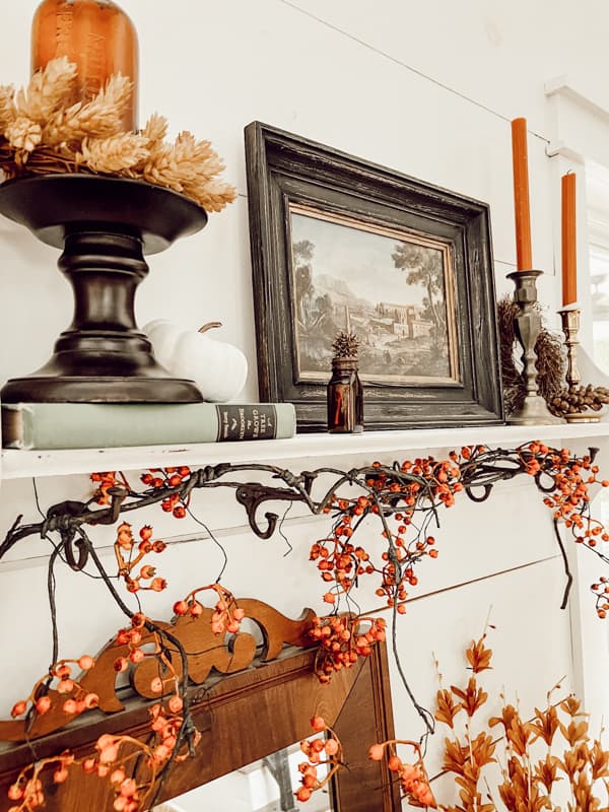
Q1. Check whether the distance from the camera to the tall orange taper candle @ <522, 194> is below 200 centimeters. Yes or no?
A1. Yes

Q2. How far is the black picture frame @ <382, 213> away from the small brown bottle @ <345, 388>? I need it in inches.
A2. 10.1 inches

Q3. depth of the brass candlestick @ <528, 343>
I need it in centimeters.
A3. 113.5 centimeters

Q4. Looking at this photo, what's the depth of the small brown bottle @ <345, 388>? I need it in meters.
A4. 0.875 meters

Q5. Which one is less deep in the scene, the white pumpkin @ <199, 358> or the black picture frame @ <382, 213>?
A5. The white pumpkin

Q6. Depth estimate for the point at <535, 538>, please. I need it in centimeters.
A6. 127.0 centimeters

